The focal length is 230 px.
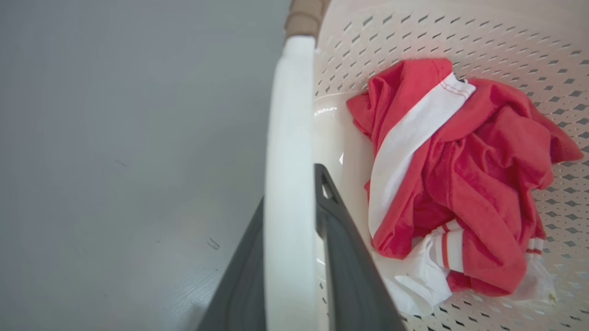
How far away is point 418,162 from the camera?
0.153m

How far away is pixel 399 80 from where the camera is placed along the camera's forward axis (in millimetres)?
169

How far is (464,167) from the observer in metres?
0.158

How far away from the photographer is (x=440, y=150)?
15.5 cm

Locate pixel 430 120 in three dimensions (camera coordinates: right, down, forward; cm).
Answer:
(9.6, -2.7, 15.6)

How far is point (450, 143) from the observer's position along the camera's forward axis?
0.156 metres

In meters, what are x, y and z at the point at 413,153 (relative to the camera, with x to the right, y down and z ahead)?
(0.084, -0.004, 0.156)

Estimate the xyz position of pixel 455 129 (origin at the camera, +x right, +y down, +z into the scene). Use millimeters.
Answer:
(114, -21, 155)

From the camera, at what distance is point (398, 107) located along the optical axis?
0.159m

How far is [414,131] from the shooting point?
15.5 cm

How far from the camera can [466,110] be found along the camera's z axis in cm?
16.3

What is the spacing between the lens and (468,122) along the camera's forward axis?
159mm
